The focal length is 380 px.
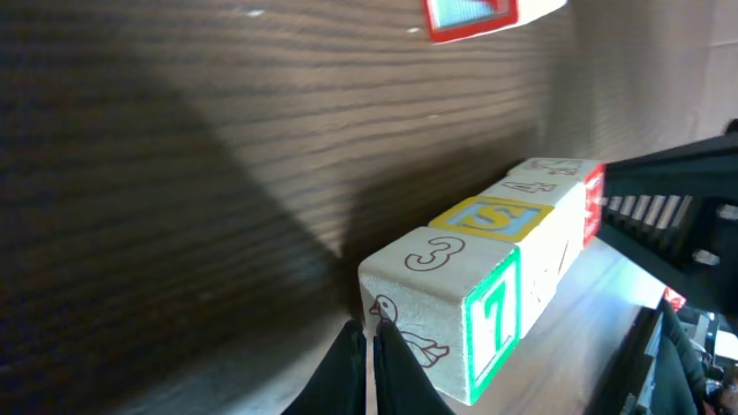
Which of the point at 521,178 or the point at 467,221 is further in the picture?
the point at 521,178

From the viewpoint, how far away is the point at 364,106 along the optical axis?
0.101 metres

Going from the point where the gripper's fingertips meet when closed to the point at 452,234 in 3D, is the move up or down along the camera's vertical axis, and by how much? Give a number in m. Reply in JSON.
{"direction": "up", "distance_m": 0.027}

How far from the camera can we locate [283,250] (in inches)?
3.50

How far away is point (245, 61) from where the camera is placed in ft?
0.250

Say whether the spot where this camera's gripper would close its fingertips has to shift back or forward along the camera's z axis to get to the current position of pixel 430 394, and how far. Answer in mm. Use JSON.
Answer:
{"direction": "back", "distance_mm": 36}

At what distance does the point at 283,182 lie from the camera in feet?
0.284

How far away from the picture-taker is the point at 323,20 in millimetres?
88

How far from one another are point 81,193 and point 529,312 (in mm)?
106

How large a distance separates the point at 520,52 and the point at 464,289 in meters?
0.126

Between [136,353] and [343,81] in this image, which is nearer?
[136,353]

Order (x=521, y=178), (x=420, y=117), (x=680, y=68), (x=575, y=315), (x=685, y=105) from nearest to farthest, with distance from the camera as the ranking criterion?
(x=420, y=117) < (x=521, y=178) < (x=575, y=315) < (x=680, y=68) < (x=685, y=105)

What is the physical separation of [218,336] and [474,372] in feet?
0.187

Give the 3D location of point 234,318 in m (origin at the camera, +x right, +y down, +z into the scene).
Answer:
(-0.030, 0.024, 0.082)

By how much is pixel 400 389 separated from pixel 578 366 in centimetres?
30.5

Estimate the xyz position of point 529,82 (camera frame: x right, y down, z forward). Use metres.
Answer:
(0.072, -0.058, 0.171)

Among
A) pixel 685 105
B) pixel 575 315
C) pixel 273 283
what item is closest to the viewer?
pixel 273 283

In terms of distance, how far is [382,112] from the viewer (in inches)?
4.18

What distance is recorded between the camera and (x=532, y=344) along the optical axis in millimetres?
219

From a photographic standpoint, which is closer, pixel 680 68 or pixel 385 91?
pixel 385 91

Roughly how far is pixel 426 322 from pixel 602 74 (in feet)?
0.803

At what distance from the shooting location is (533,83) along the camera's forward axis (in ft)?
0.570

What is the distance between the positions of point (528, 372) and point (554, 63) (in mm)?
174

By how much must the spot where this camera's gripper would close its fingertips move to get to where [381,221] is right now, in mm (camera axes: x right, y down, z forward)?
(4, -30, 17)

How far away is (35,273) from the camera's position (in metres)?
0.057

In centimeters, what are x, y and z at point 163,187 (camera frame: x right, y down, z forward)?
(-3.8, -0.4, 6.9)

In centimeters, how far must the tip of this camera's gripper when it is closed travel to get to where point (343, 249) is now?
2.5
